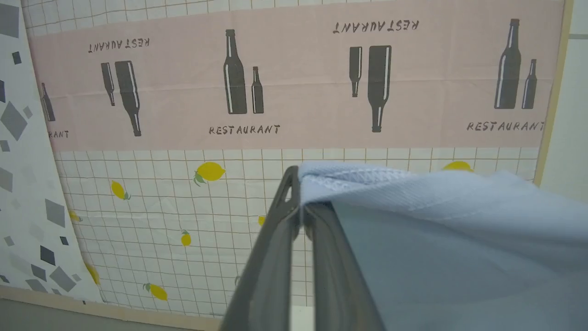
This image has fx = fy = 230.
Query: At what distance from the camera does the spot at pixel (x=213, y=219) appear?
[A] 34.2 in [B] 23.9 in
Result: B
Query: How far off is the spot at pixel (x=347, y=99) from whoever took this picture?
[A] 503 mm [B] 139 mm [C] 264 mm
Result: A
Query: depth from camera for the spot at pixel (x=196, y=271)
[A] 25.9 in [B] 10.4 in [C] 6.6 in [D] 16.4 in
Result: A
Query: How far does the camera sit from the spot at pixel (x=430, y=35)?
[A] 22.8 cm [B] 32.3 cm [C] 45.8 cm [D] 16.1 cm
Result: C
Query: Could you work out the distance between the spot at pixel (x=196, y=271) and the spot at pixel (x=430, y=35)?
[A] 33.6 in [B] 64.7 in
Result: A
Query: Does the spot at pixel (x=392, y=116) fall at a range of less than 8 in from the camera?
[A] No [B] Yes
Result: A
